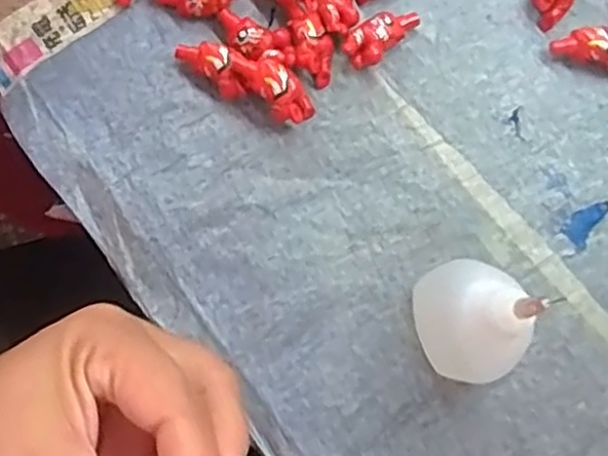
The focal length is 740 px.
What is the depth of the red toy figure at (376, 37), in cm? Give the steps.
Endpoints: (352, 67), (412, 12)
Physical size ≈ 3.8 cm
Size in pixels = √((412 - 352)² + (67 - 12)²) = 81 px
Distance from the camera = focal length × physical size / size in pixels = 740 × 3.8 / 81 = 34.7 cm
